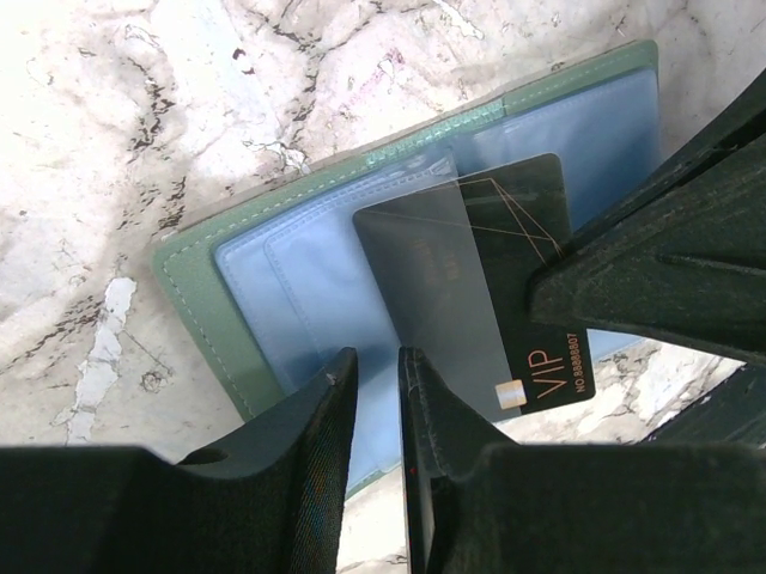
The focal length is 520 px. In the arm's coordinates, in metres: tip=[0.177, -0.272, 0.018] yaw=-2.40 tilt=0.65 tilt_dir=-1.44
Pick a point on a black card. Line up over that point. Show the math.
Black card: pixel (459, 239)
Going straight down, the gripper lands at: (374, 354)
Error right in the picture ~ 0.021 m
Error up in the picture ~ 0.035 m
Picture right, in the arm's axes = (cos(yaw), sin(yaw)) = (cos(-2.40), sin(-2.40)) = (-0.737, -0.675)
Picture up, in the arm's axes = (-sin(yaw), cos(yaw)) = (0.675, -0.737)
Move = error right * picture right + error up * picture up = 0.021 * (-0.737, -0.675) + 0.035 * (0.675, -0.737) = (0.008, -0.040) m
Goal = tip + move = (0.177, -0.272) + (0.008, -0.040) = (0.185, -0.312) m
Distance to move = sqrt(0.008**2 + (-0.040)**2) = 0.041 m
Lined up before the move (within 0.02 m)? 0.041 >= 0.02, so no
